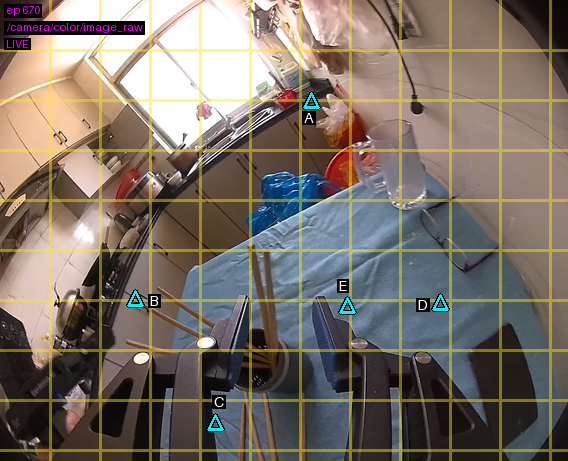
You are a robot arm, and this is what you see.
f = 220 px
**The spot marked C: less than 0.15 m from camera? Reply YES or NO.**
NO.

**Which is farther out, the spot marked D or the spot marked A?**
The spot marked A.

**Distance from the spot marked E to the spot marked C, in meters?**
0.315 m.

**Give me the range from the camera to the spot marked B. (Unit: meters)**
0.961 m.

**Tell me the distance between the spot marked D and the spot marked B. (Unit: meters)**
1.253 m.

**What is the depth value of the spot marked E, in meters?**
0.314 m.

